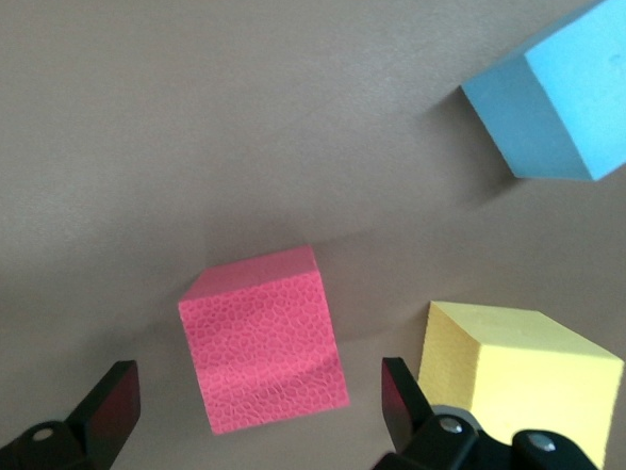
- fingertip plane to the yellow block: 1 centimetre.
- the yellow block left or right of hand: Right.
